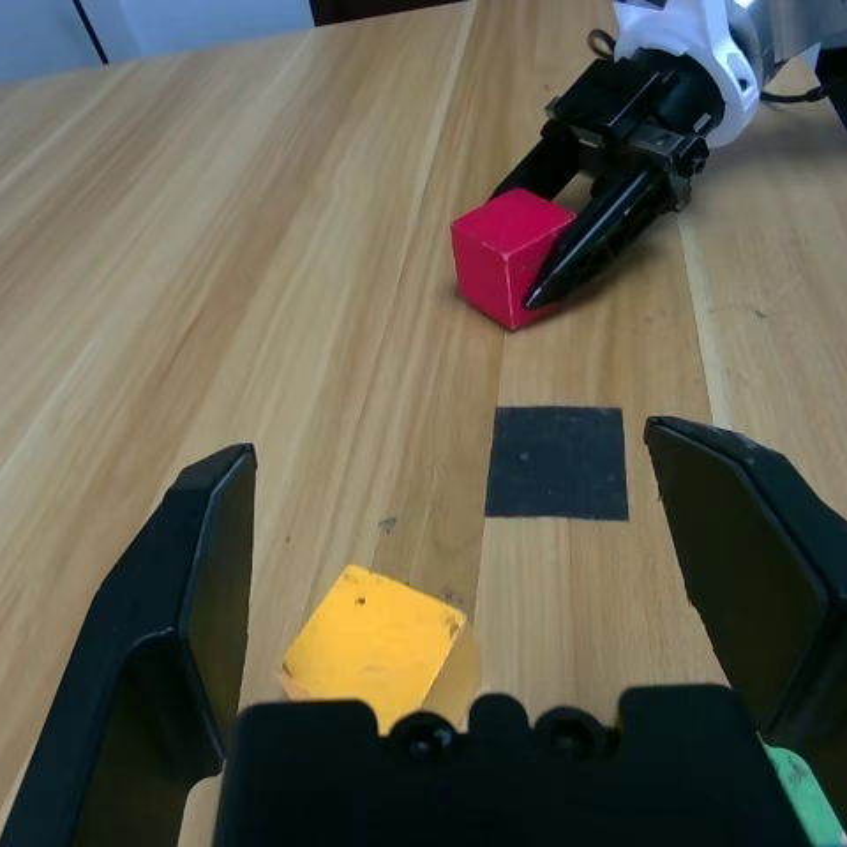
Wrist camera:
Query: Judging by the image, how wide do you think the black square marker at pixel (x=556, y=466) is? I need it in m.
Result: 0.048 m
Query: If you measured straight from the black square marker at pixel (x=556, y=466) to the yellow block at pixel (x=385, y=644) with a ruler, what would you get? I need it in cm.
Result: 11.0 cm
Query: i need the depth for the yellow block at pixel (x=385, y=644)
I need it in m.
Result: 0.184 m
